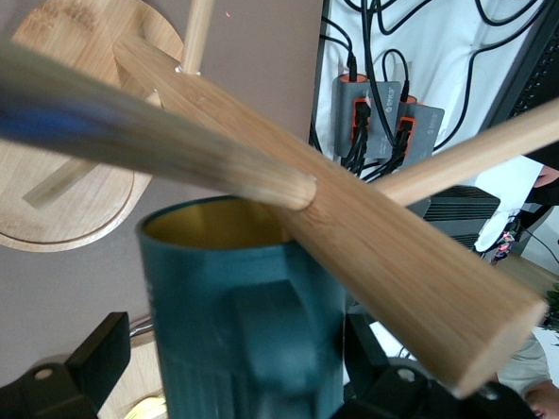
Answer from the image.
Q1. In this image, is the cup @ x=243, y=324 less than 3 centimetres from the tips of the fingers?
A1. no

